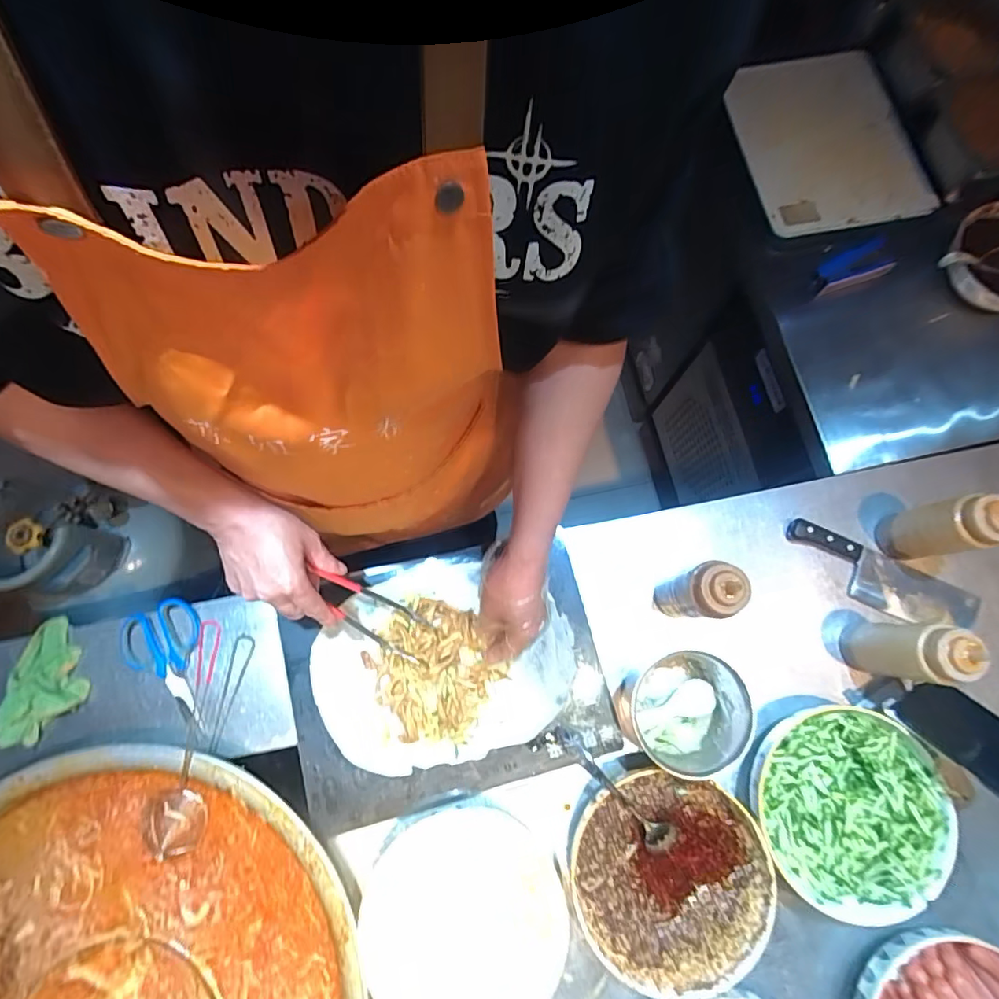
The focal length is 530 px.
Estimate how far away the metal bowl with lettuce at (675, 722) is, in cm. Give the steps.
Edges: (614, 711), (753, 711)
Actual span parallel to the image plane: about 17.4 cm
Apparent span = 753 - 614 = 139 px
Distance = focal length * actual span / apparent span = 530 * 17.4 / 139 = 66.3 cm
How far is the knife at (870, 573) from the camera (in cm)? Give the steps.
Edges: (785, 537), (976, 622)
Actual span parallel to the image plane: about 28.9 cm
Apparent span = sqrt((976 - 785)^2 + (622 - 537)^2) = 209 px
Distance = focal length * actual span / apparent span = 530 * 28.9 / 209 = 73.3 cm
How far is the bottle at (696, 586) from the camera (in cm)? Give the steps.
Edges: (653, 591), (752, 590)
Actual span parallel to the image plane: about 12.2 cm
Apparent span = sqrt((752 - 653)^2 + (591 - 590)^2) = 99 px
Distance = focal length * actual span / apparent span = 530 * 12.2 / 99 = 65.3 cm
